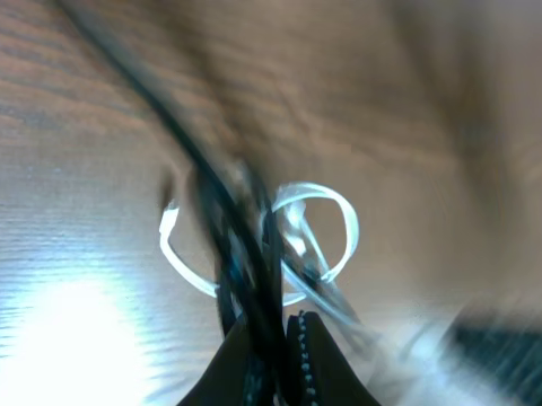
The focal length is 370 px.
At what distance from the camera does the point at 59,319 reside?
240 mm

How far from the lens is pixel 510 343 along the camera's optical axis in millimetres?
132

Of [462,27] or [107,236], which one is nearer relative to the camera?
[107,236]

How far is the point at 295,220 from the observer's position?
31.3 cm

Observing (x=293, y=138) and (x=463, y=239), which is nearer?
(x=293, y=138)

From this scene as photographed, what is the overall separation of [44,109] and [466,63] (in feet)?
1.29

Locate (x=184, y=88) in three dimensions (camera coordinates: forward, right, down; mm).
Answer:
(254, -59, -79)

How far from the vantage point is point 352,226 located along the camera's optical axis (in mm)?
345

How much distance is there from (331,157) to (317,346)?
10.22 inches

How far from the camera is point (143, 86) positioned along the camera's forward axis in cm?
24.2

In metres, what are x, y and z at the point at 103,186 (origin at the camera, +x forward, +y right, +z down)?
(0.240, -0.109, -0.011)

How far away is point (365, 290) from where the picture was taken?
365mm

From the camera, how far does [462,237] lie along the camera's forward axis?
427mm

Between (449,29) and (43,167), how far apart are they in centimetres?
38.1

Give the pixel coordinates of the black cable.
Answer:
(192, 143)

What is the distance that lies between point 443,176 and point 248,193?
231mm

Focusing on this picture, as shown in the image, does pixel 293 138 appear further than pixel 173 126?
Yes

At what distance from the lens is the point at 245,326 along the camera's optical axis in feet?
0.27
